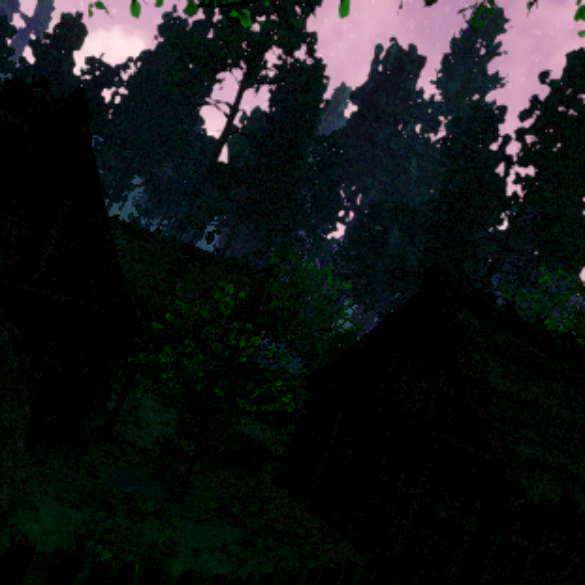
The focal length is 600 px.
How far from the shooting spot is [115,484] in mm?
14376

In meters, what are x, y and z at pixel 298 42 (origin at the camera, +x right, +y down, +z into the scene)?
(0.72, -28.32, 68.09)

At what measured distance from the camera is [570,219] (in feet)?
192

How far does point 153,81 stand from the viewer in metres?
77.5

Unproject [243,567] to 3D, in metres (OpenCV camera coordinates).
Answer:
(-0.98, 5.57, 12.24)

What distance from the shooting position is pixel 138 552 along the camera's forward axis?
11578 millimetres

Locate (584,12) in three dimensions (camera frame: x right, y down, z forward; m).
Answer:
(2.73, -2.63, 5.57)

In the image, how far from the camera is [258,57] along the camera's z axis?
2643 inches

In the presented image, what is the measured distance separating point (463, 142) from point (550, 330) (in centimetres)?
5316

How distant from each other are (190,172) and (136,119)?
10009mm

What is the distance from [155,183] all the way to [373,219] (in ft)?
93.3

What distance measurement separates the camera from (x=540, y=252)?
215 ft

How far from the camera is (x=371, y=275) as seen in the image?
236 feet

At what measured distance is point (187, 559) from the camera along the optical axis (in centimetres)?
1188

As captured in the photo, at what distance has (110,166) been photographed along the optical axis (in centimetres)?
8019
